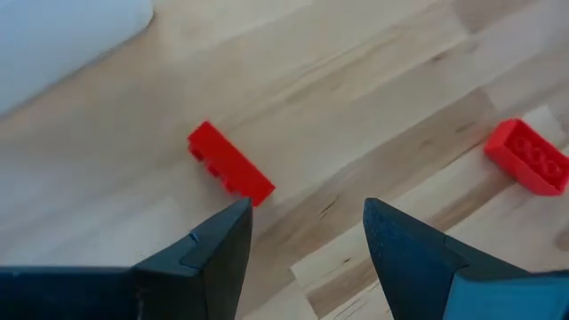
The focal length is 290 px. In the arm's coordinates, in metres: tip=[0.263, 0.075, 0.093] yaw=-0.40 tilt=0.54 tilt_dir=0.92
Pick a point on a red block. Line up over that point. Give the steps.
Red block: pixel (229, 167)
Where the gripper would land: (278, 212)
Error right in the picture ≈ -0.037 m
Error up in the picture ≈ 0.030 m
Picture right, in the arm's axes = (cos(yaw), sin(yaw)) = (cos(-0.40), sin(-0.40)) = (0.921, -0.389)
Picture up, in the arm's axes = (-sin(yaw), cos(yaw)) = (0.389, 0.921)
Move = error right · picture right + error up · picture up = -0.037 · (0.921, -0.389) + 0.030 · (0.389, 0.921) = (-0.022, 0.042) m
Goal = tip + move = (0.263, 0.075) + (-0.022, 0.042) = (0.241, 0.117) m
Distance to move = √((-0.022)² + 0.042²) = 0.047 m
Lined up already (within 0.02 m)? 0.047 ≥ 0.02, so no
